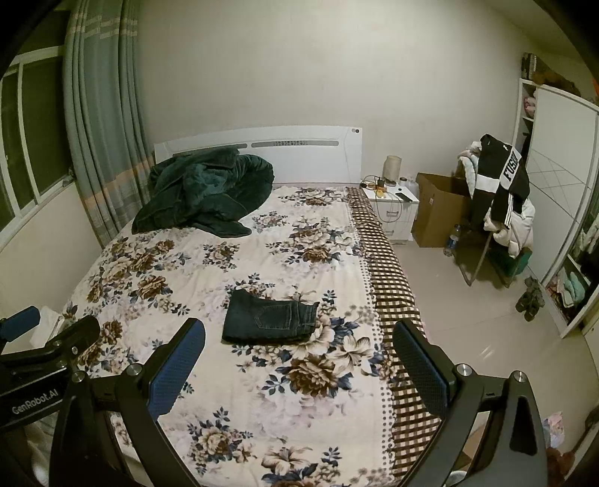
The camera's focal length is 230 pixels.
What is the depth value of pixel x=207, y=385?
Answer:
571 mm
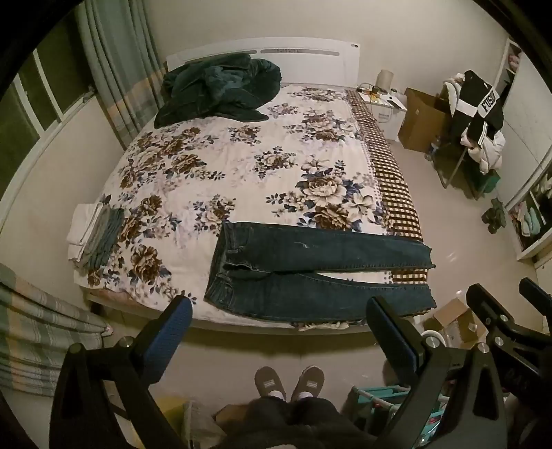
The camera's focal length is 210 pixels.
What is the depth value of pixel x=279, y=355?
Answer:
940 mm
